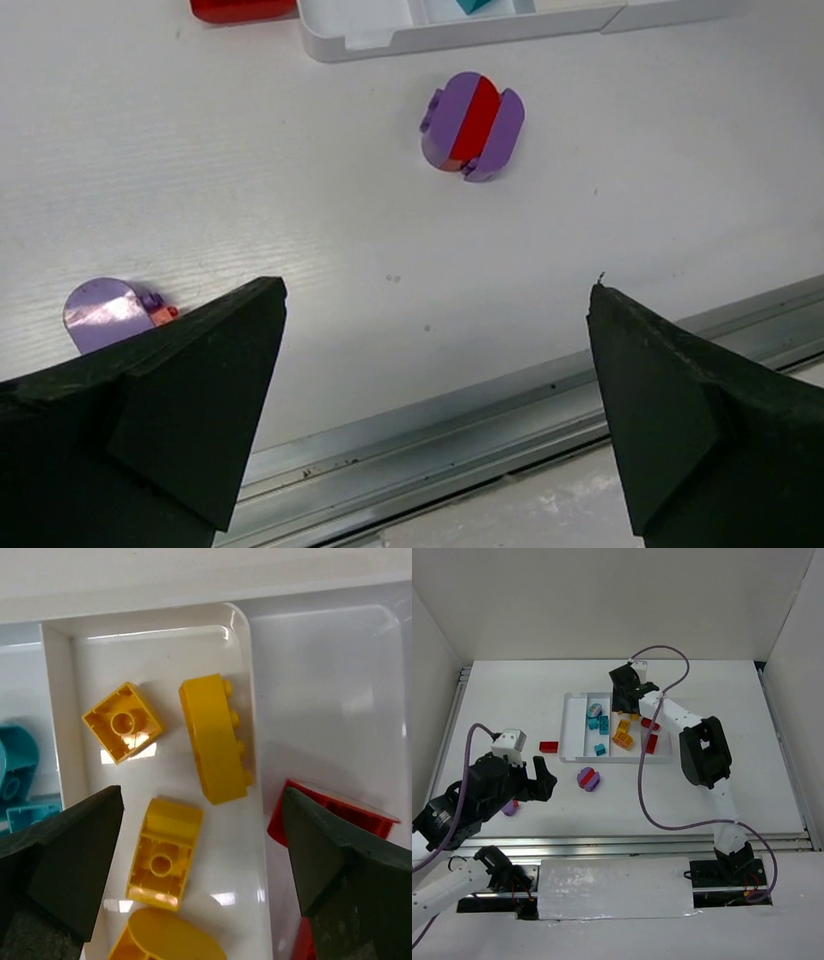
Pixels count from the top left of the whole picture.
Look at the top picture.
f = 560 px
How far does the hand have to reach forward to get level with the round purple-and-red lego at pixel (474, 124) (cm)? 20.7
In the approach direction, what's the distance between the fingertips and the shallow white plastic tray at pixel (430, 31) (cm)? 25.8
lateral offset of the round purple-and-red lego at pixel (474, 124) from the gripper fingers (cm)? 1.6 to the right
